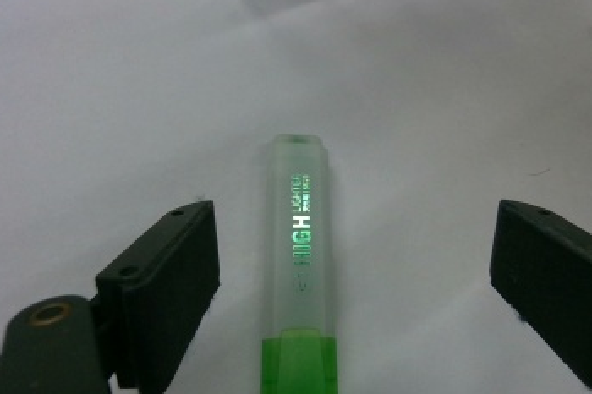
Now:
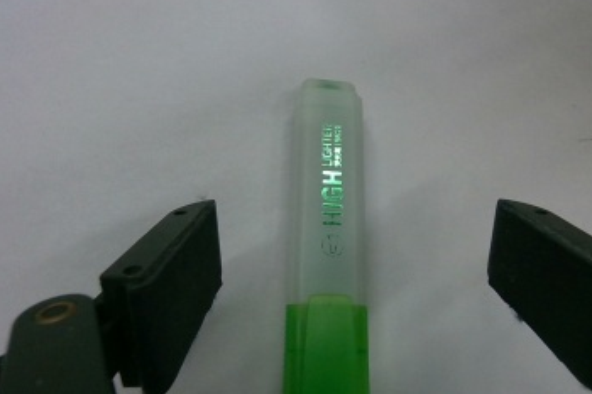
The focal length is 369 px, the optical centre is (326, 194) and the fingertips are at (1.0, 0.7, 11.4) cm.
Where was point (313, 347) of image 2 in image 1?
[286, 379]
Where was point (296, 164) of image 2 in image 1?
[270, 211]
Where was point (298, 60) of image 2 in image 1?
[272, 116]
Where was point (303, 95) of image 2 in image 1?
[275, 148]
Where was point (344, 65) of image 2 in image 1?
[311, 122]
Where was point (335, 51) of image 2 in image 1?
[305, 107]
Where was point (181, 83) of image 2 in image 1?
[167, 142]
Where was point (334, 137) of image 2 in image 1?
[302, 186]
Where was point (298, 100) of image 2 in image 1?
[271, 153]
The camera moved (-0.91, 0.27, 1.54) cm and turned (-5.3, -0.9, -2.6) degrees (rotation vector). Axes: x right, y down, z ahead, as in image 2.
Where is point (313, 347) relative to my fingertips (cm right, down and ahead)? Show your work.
Same point in image 1: (286, 379)
Lens distortion: small
Without the rotation = (286, 379) rotated by (5.3, 0.9, 2.6) degrees = (286, 336)
Shift in x = 286 - 313 = -27 px
Pixels from centre = 286 - 326 = -40 px
Depth = (focal length × move right - pixels from centre × move ahead) / shift = (369 × (-0.91) - (-40) × 1.54) / (-27) = (-335.79 - (-61.6)) / (-27) = -274.19 / (-27) = 10.2 cm
Right of the camera = (x - centre x) × depth / focal length = (313 - 326) × 10.2 / 369 = -0.4 cm
Down from the camera = (y - centre y) × depth / focal length = (347 - 194) × 10.2 / 369 = 4.2 cm
From the fingertips = (right, down, depth) - fingertips = (-0.4, 4.2, 10.2) - (1.0, 0.7, 11.4) = (-1.4, 3.5, -1.2) cm
Between the fingers? no
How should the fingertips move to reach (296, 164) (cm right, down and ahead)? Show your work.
Same point in image 1: (270, 211)
Lens distortion: small
Without the rotation = (270, 211) rotated by (5.3, 0.9, 2.6) degrees = (276, 174)
Shift in x = 276 - 296 = -20 px
Pixels from centre = 276 - 326 = -50 px
Depth = (focal length × move right - pixels from centre × move ahead) / shift = (369 × (-0.91) - (-50) × 1.54) / (-20) = (-335.79 - (-77)) / (-20) = -258.79 / (-20) = 12.9 cm
Right of the camera = (x - centre x) × depth / focal length = (296 - 326) × 12.9 / 369 = -1.0 cm
Down from the camera = (y - centre y) × depth / focal length = (164 - 194) × 12.9 / 369 = -1.0 cm
From the fingertips = (right, down, depth) - fingertips = (-1.0, -1.0, 12.9) - (1.0, 0.7, 11.4) = (-2.0, -1.7, 1.5) cm
Between the fingers? no
